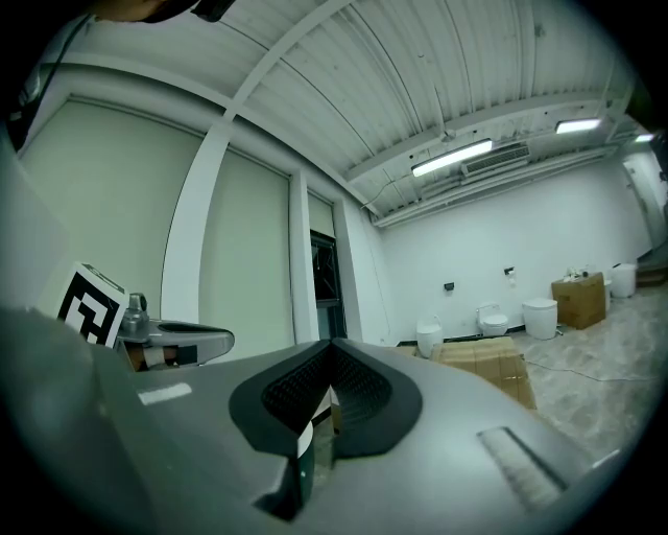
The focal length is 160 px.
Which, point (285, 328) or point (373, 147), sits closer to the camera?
point (285, 328)

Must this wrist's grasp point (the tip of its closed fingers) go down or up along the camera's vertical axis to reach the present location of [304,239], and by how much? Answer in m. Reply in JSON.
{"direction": "up", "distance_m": 0.336}

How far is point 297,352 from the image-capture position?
0.295ft

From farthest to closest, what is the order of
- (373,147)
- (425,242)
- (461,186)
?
(425,242)
(461,186)
(373,147)

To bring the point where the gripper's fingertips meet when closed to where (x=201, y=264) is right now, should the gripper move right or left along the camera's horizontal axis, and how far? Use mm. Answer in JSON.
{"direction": "left", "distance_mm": 891}

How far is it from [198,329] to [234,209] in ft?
4.607

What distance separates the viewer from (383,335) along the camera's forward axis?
227.0 centimetres

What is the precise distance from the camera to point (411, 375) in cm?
6.1

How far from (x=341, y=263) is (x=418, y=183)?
203.8 centimetres

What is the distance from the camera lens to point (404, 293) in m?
2.882

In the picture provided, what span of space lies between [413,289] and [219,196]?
10.456 feet

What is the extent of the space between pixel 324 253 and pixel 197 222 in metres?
1.620

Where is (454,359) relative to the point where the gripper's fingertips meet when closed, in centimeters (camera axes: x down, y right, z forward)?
(43.4, 67.7, 54.5)

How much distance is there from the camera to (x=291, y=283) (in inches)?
58.21

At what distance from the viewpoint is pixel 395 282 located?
3017mm

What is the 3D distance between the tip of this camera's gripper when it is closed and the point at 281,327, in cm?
134.0

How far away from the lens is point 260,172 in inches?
58.31

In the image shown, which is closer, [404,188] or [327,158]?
[327,158]

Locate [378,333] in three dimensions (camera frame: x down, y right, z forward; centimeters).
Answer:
(93.9, 70.6, 215.7)

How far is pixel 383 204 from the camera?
9.760ft

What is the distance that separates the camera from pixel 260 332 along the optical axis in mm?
1148

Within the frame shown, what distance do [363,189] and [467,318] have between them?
9.355ft

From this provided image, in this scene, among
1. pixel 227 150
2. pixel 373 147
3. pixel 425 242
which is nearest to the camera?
pixel 227 150

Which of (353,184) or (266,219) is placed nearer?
(266,219)

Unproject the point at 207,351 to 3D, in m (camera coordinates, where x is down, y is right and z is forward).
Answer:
(0.083, -0.124, 0.126)

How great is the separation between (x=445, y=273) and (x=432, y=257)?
1.205ft

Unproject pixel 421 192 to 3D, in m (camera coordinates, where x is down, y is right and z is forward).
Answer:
(-1.423, 1.694, 2.533)
